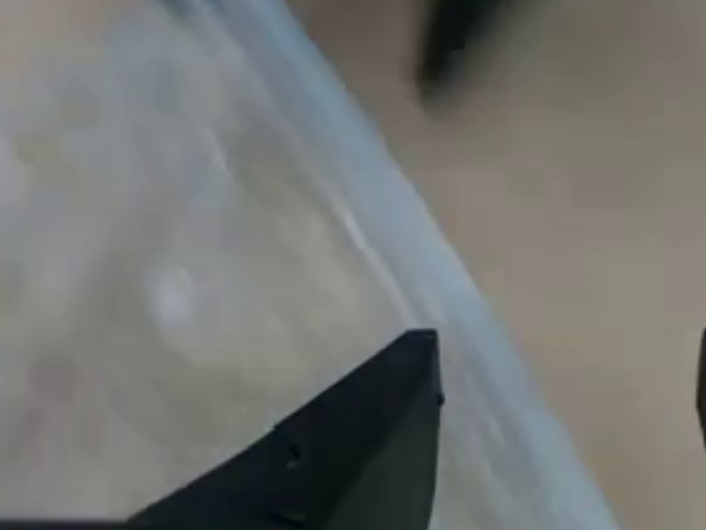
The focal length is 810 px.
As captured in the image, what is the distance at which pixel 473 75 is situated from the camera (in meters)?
0.165

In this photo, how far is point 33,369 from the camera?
0.160 meters

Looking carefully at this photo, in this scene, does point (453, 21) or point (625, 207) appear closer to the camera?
point (453, 21)

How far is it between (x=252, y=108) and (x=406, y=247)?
0.141 ft

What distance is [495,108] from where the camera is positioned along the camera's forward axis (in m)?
0.163

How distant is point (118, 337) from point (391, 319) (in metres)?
0.051

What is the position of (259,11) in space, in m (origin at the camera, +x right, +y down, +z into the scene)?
(-0.019, -0.054, 0.172)

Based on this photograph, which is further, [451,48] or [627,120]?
[627,120]

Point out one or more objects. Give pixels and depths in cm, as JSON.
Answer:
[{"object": "bag", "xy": [43, 269], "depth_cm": 16.4}]

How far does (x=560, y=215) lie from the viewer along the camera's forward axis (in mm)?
158

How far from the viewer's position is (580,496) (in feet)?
0.482

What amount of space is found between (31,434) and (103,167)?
0.170 feet

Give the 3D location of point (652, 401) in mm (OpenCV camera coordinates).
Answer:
(58, 26, 149)

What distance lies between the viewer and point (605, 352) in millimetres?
152

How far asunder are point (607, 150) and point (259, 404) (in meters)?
0.085

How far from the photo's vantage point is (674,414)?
0.148 m

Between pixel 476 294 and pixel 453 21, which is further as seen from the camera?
pixel 476 294

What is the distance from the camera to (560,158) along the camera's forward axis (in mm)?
160
